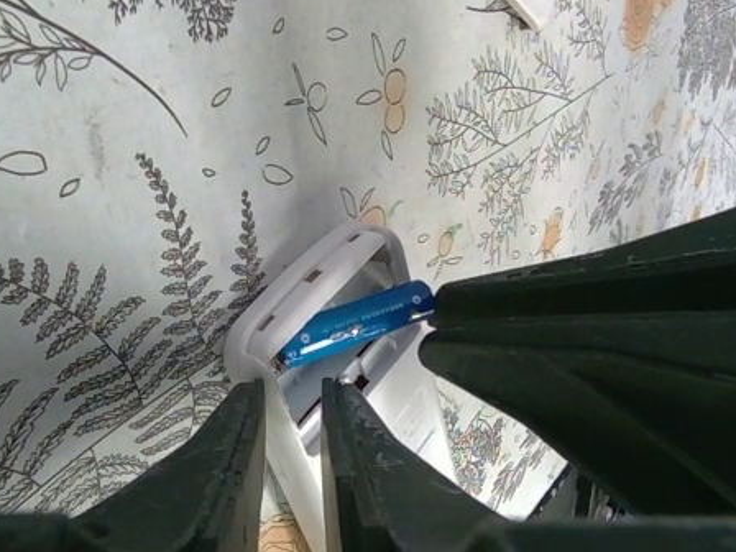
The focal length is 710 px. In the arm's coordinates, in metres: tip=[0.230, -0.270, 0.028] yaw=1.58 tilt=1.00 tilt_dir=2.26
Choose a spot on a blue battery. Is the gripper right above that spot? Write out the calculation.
Blue battery: pixel (357, 324)
Where the gripper would land: (283, 392)
Gap right in the image ~ 0.021 m
Gap up in the image ~ 0.011 m
Image right, in the arm's axes = (cos(yaw), sin(yaw)) = (cos(1.58), sin(1.58)) = (-0.009, 1.000)
Image up, in the arm's axes = (-sin(yaw), cos(yaw)) = (-1.000, -0.009)
Move = gap right * image right + gap up * image up = 0.021 * (-0.009, 1.000) + 0.011 * (-1.000, -0.009) = (-0.011, 0.021) m
Target = tip + move = (0.230, -0.270) + (-0.011, 0.021) = (0.219, -0.249) m
Length of the move = sqrt((-0.011)**2 + 0.021**2) = 0.024 m
Lined up (within 0.02 m)? 0.024 >= 0.02, so no
